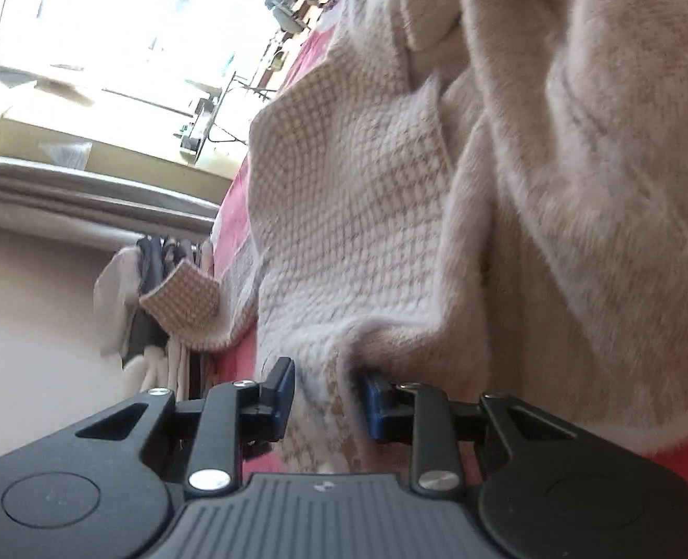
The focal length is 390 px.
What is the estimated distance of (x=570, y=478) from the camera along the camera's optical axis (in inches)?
2.07

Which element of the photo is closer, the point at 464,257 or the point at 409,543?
the point at 409,543

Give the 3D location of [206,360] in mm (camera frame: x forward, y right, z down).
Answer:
(593, -222, 131)

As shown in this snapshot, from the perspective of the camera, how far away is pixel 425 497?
0.186ft

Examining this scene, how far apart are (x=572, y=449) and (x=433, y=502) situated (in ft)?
0.10

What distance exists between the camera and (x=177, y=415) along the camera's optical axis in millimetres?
83

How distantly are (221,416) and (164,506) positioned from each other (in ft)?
0.11

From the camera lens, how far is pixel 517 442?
67mm

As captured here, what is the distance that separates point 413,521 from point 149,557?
38 millimetres

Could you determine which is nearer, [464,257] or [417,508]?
[417,508]

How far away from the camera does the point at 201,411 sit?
0.09 m

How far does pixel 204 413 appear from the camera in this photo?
8.1 centimetres

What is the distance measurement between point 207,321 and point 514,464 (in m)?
0.59

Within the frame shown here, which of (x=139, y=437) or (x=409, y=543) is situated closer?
(x=409, y=543)

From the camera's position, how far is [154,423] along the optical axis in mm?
71

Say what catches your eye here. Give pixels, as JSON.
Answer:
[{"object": "cardigan", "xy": [358, 226]}, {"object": "wall", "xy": [30, 312]}]

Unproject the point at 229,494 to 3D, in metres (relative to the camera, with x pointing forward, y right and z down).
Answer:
(0.055, -0.019, 0.035)

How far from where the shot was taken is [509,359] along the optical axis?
0.473 ft
